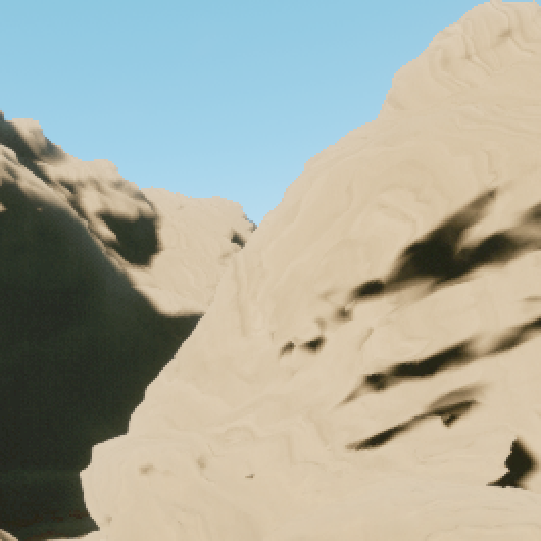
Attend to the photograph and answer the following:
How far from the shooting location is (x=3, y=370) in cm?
5676

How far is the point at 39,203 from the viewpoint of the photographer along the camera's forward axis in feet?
212

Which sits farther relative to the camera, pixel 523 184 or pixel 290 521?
pixel 523 184

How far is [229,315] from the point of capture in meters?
37.5

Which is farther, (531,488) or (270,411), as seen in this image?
(270,411)

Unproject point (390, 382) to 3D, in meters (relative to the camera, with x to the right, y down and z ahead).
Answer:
(5.08, 5.15, 30.89)

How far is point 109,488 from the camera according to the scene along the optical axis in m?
33.9

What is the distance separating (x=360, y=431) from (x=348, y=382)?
93.9 inches

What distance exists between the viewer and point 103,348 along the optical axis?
70.7m

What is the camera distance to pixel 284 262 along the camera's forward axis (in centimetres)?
3538

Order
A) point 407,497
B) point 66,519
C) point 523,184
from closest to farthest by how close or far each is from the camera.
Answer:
point 407,497
point 523,184
point 66,519

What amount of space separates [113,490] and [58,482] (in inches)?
1217

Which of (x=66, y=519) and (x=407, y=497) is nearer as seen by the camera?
(x=407, y=497)

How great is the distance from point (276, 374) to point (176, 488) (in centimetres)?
772

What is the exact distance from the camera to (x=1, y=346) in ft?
187

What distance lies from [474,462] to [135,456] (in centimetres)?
1540

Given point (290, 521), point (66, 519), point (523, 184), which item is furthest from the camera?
point (66, 519)

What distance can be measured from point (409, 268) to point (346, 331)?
3870mm

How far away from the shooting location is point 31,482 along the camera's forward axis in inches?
2305

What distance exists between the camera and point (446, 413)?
3018cm

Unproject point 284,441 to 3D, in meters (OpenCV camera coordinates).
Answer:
(0.50, 7.96, 30.40)

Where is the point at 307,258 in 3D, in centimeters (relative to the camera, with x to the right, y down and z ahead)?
(152, -47, 3322)

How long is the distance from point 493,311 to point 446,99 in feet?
52.9
